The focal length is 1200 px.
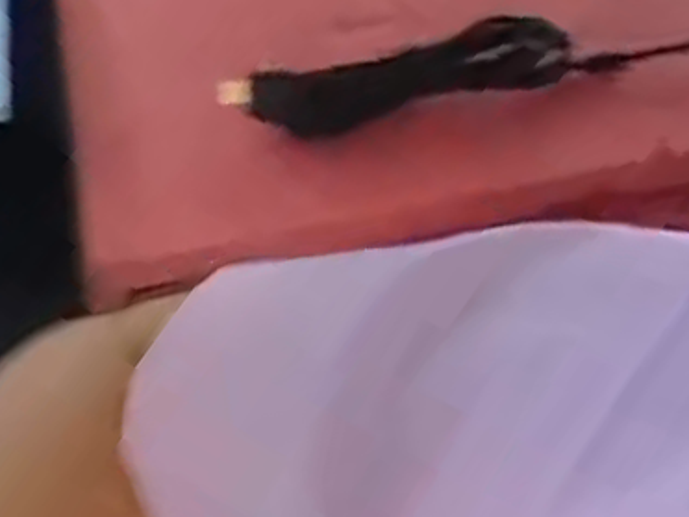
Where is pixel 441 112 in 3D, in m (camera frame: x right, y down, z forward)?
(0.046, -0.070, 0.575)

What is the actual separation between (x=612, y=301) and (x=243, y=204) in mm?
302

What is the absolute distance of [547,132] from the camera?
1.875 ft

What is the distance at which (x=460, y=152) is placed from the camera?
22.16 inches

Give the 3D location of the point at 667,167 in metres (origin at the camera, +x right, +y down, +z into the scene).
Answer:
(0.152, -0.043, 0.570)

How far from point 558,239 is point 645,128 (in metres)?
0.32

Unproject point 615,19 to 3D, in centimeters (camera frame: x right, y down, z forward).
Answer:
(17.8, -15.6, 79.3)

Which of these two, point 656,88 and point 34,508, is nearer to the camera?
point 34,508

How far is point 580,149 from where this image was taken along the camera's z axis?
570 mm

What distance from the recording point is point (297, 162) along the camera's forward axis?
0.55 metres

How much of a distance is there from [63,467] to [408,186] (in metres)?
0.28

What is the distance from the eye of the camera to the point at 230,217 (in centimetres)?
53.5

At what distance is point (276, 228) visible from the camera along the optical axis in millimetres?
540

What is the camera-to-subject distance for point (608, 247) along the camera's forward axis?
0.27m

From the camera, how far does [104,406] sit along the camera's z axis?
1.046 feet

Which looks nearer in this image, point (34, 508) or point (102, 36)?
point (34, 508)

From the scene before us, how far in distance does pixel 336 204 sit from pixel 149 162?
0.09 meters

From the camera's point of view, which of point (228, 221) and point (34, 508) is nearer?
point (34, 508)

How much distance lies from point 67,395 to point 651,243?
158 mm

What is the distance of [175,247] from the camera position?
537 millimetres

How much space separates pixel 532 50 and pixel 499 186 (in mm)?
73
